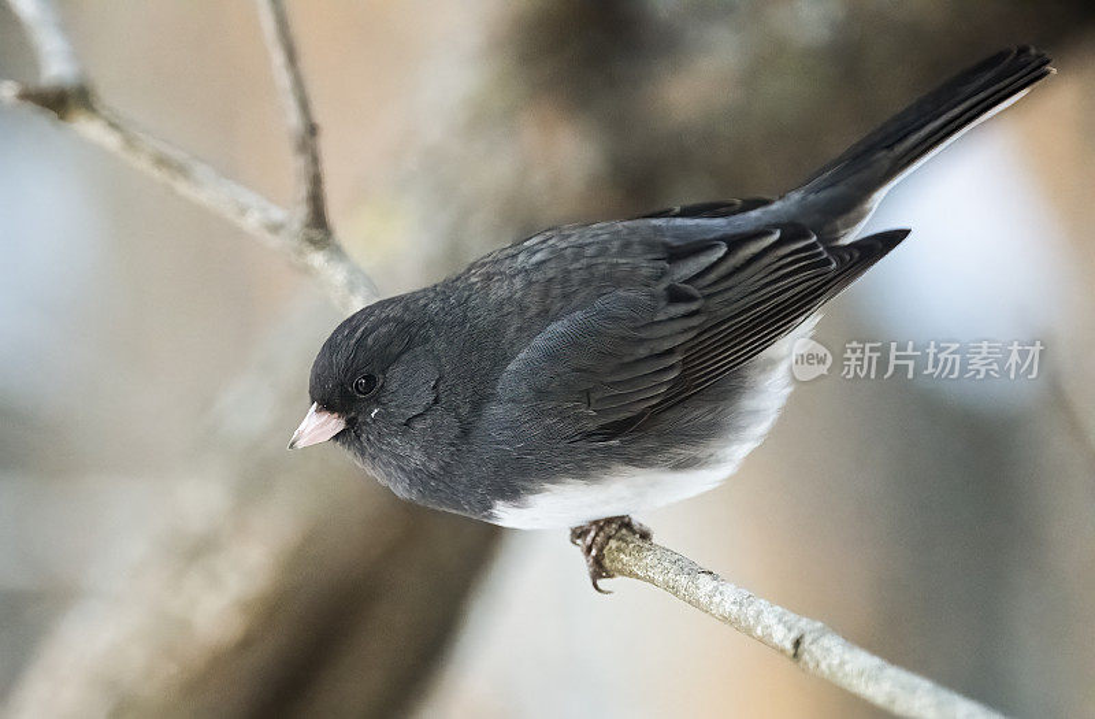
Distance of the bird from the lens? (Unit: cm) Round it. Number only.

28

I'd like to know the distance between pixel (983, 254) and the bird located at (623, 341). (Unit: cm) Round it. Number only.

6

what is distance between pixel (559, 382) and pixel (865, 495)
(Unit: cm) Round it. Number only.

6

Can you tell how far pixel (653, 51) is from the camera? (Unit: cm) Round it. Number only.

36

